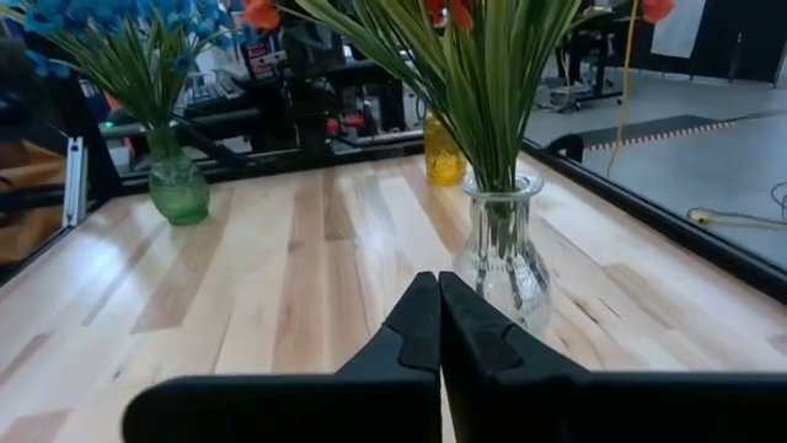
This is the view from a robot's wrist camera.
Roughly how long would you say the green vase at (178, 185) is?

5 in

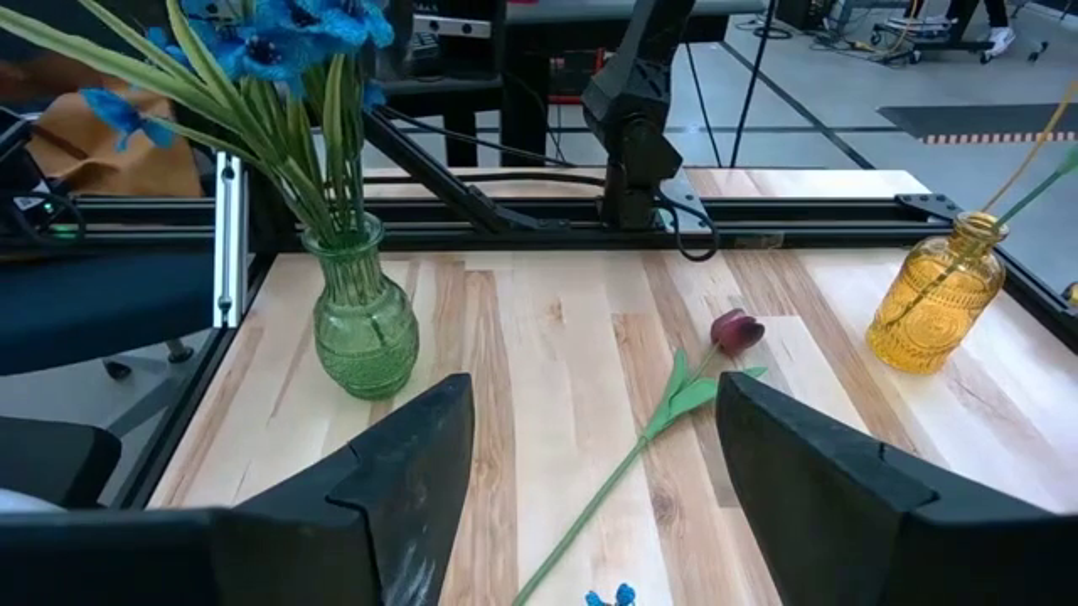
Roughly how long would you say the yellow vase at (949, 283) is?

5 in

